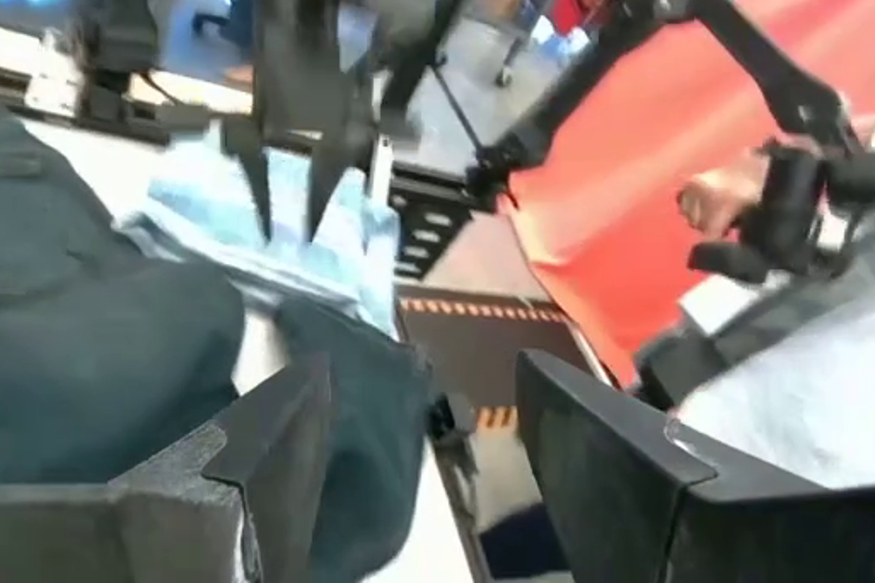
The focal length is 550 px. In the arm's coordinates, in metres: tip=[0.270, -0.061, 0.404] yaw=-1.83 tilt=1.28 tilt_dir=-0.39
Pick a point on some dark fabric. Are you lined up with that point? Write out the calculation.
Dark fabric: at (34, 346)
Where the gripper would land if it went straight down: below the picture
Gap right in the picture ≈ -0.153 m
Gap up in the picture ≈ 0.216 m
Picture right, in the arm's axes = (cos(yaw), sin(yaw)) = (cos(-1.83), sin(-1.83)) = (-0.256, -0.967)
Picture up, in the arm's axes = (-sin(yaw), cos(yaw)) = (0.967, -0.256)
Move = gap right × picture right + gap up × picture up = -0.153 × (-0.256, -0.967) + 0.216 × (0.967, -0.256) = (0.248, 0.093) m
Target = tip + move = (0.270, -0.061) + (0.248, 0.093) = (0.518, 0.032) m
Distance to move = √(0.248² + 0.093²) = 0.265 m
Lined up (within 0.02 m)? 0.265 ≥ 0.02, so no
